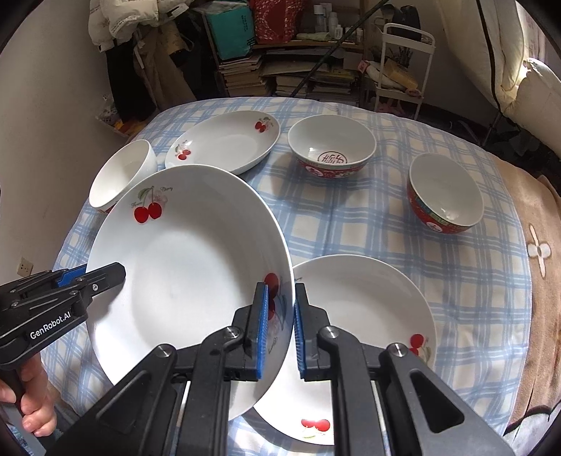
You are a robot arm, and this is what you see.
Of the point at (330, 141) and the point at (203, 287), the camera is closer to the point at (203, 287).
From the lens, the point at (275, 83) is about 94.6 cm away.
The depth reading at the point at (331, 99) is 92.2 cm.
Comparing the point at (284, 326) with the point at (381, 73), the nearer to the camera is the point at (284, 326).
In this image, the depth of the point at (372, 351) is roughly 6.9 cm.
